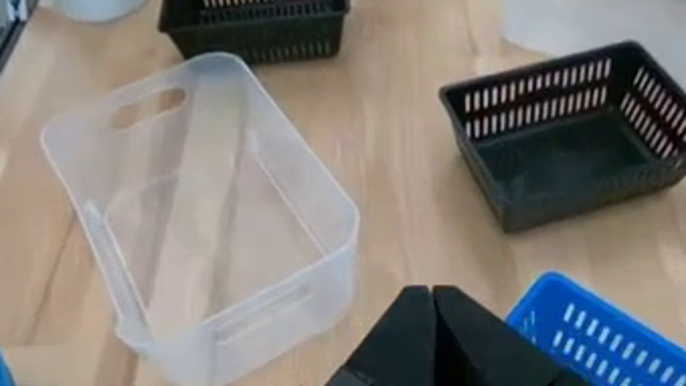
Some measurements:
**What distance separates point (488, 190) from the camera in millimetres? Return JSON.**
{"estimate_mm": 425}

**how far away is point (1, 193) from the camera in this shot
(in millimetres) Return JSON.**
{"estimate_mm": 497}

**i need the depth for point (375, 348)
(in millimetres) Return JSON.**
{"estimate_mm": 79}

